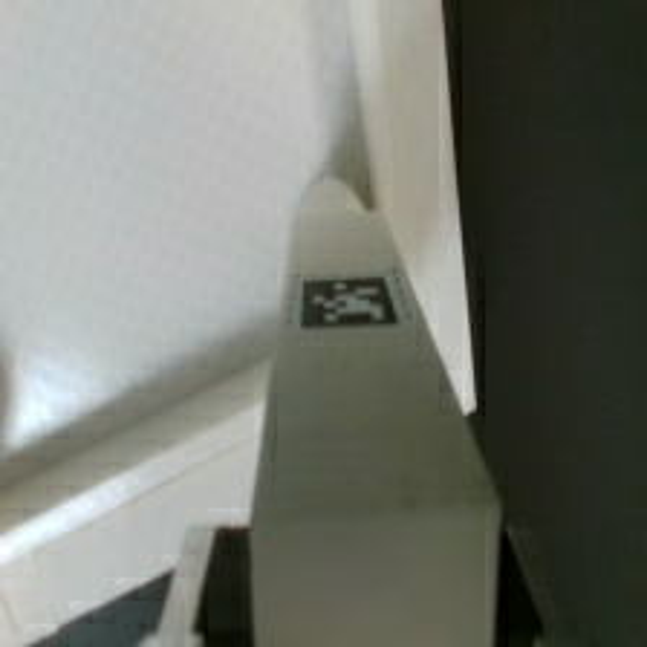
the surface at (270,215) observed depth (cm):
18
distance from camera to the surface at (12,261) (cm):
18
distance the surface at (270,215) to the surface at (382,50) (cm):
6
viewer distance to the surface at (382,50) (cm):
15
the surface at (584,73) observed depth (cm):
19
